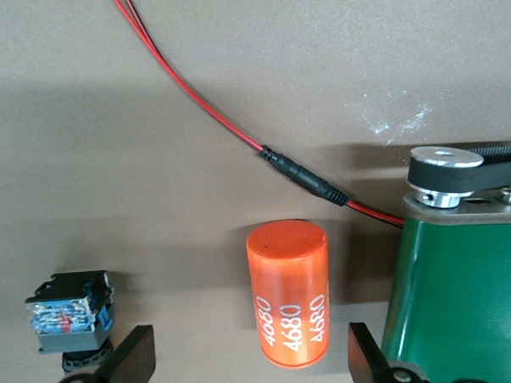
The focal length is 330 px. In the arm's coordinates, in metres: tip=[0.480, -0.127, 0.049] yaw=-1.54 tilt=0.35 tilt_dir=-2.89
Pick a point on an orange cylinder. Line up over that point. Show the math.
Orange cylinder: pixel (288, 302)
Going straight down, the gripper lands at: (252, 294)
Gap right in the image ≈ 0.020 m
Gap up in the image ≈ 0.002 m
Image right, in the arm's axes = (cos(yaw), sin(yaw)) = (cos(-1.54), sin(-1.54)) = (0.031, -1.000)
Image up, in the arm's axes = (-sin(yaw), cos(yaw)) = (1.000, 0.031)
Move = gap right · image right + gap up · image up = 0.020 · (0.031, -1.000) + 0.002 · (1.000, 0.031) = (0.003, -0.020) m
Target = tip + move = (0.480, -0.127) + (0.003, -0.020) = (0.483, -0.147) m
Length of the move = √(0.003² + (-0.020)²) = 0.02022 m
Lined up before moving (within 0.02 m)? 0.02022 ≥ 0.02, so no
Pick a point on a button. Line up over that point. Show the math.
Button: pixel (69, 314)
Going straight down, the gripper lands at: (252, 294)
Gap right in the image ≈ -0.106 m
Gap up in the image ≈ -0.010 m
Image right, in the arm's axes = (cos(yaw), sin(yaw)) = (cos(-1.54), sin(-1.54)) = (0.031, -1.000)
Image up, in the arm's axes = (-sin(yaw), cos(yaw)) = (1.000, 0.031)
Move = gap right · image right + gap up · image up = -0.106 · (0.031, -1.000) + (-0.010) · (1.000, 0.031) = (-0.013, 0.106) m
Target = tip + move = (0.480, -0.127) + (-0.013, 0.106) = (0.467, -0.021) m
Length of the move = √((-0.013)² + 0.106²) = 0.107 m
Lined up before moving (within 0.02 m)? 0.107 ≥ 0.02, so no
